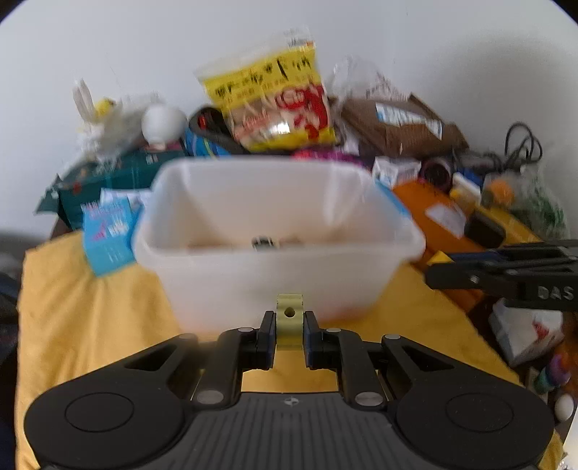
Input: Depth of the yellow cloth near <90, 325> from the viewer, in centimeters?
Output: 25.3 cm
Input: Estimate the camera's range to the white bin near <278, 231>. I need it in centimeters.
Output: 39.3 cm
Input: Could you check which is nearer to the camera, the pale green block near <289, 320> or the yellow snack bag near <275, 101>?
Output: the pale green block
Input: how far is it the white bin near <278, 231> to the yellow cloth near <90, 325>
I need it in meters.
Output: 0.290 m
